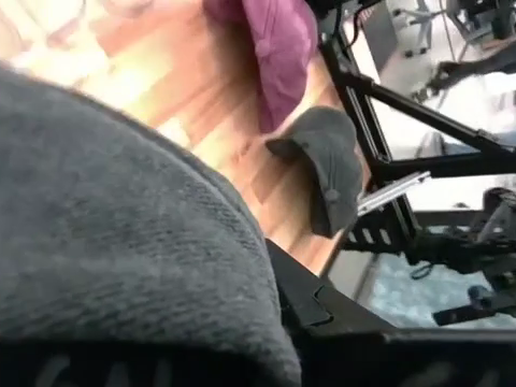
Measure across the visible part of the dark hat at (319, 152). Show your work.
Physical size: about 18.5 cm
Endpoints: (300, 116), (354, 218)
Apparent size = sqrt((354 - 300)^2 + (218 - 116)^2) = 115 px
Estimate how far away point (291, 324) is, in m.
0.064
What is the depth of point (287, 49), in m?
0.406
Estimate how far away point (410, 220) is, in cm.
85.4
